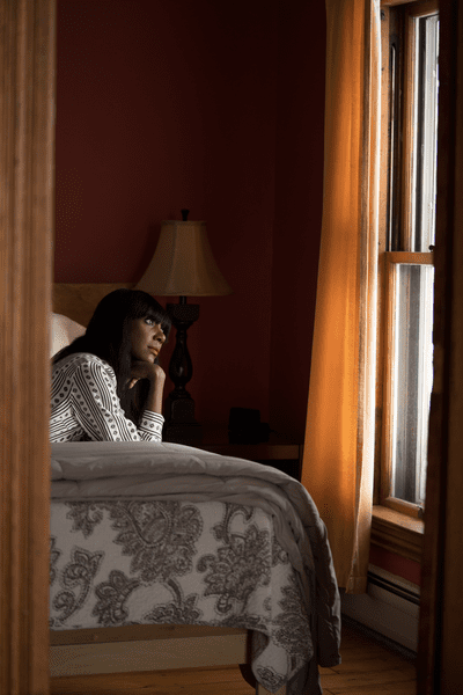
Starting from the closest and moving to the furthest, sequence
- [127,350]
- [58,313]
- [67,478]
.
[67,478]
[127,350]
[58,313]

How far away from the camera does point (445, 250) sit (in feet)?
5.45

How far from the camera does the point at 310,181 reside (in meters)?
4.23

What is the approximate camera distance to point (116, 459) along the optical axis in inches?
93.0

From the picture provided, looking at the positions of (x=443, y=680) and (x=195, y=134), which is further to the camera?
(x=195, y=134)

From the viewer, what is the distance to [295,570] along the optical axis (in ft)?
7.93

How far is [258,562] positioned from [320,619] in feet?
0.84

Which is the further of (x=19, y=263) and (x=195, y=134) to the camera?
(x=195, y=134)

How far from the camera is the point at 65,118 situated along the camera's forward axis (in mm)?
4266

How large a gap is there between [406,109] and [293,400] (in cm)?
152

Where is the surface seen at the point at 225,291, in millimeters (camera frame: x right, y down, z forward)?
(-29, -255, 4133)

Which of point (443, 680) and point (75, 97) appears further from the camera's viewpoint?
point (75, 97)

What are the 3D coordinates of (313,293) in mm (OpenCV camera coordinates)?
(377, -249, 4207)

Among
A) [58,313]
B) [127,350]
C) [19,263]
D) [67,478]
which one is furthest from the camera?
[58,313]

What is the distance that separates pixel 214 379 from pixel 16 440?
10.8 ft

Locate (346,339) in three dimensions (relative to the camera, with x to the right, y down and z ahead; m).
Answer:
(0.44, -0.03, 3.51)

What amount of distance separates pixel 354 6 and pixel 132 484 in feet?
6.98

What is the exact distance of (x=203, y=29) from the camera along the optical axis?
4.49 meters

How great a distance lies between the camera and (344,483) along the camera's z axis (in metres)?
3.52

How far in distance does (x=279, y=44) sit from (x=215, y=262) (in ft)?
3.86

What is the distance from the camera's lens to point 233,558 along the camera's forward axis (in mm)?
2395

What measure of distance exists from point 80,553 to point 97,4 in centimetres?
296

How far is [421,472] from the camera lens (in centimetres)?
348
